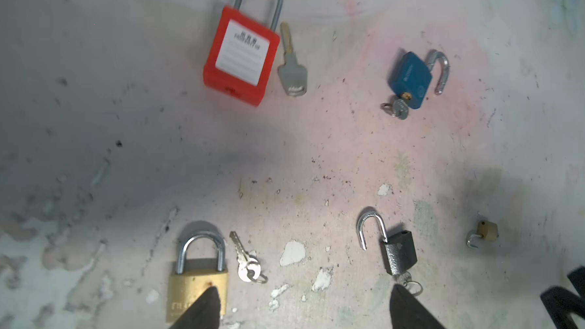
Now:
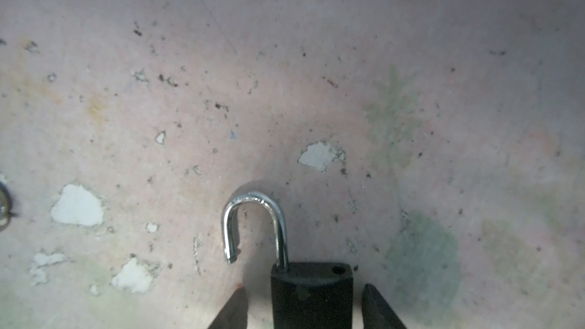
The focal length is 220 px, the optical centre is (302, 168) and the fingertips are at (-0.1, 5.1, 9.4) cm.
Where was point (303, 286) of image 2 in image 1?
[398, 242]
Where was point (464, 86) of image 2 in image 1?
[418, 150]
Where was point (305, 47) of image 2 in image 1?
[371, 151]
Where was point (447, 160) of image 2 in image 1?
[421, 177]
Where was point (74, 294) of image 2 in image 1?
[293, 307]
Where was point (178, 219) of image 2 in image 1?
[338, 239]
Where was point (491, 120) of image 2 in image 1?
[428, 159]
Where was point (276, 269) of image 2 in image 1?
[385, 242]
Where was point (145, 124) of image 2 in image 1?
[320, 199]
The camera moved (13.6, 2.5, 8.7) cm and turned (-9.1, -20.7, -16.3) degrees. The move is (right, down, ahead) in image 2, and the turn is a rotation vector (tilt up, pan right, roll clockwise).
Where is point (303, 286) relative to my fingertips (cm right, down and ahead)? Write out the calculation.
In image 1: (398, 242)
Lens distortion: small
Corrected for the turn = (398, 242) rotated by (9.1, 20.7, 16.3) degrees = (477, 258)
Parallax in x = 477 − 303 = 174 px
Pixels from centre = 477 − 302 = 175 px
Depth = (focal length × move right − pixels from centre × move ahead) / parallax = (220 × 13.6 − 175 × 8.7) / 174 = (2992 − 1522.5) / 174 = 1469.5 / 174 = 8.4 cm
Right of the camera ≈ 0.0 cm
Down from the camera ≈ 4.2 cm
From the fingertips = (right, down, depth) − fingertips = (0.0, 4.2, 8.4) − (-0.1, 5.1, 9.4) = (0.1, -0.9, -1.0) cm
Would closing now pinch that exact spot? maybe
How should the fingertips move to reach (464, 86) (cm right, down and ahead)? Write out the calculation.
In image 1: (418, 150)
Lens distortion: small
Corrected for the turn = (418, 150) rotated by (9.1, 20.7, 16.3) degrees = (560, 162)
Parallax in x = 560 − 464 = 96 px
Pixels from centre = 560 − 302 = 258 px
Depth = (focal length × move right − pixels from centre × move ahead) / parallax = (220 × 13.6 − 258 × 8.7) / 96 = (2992 − 2244.6) / 96 = 747.4 / 96 = 7.8 cm
Right of the camera ≈ 5.8 cm
Down from the camera ≈ -2.7 cm
From the fingertips = (right, down, depth) − fingertips = (5.8, -2.7, 7.8) − (-0.1, 5.1, 9.4) = (5.9, -7.8, -1.6) cm
Would closing now pinch that exact spot? no
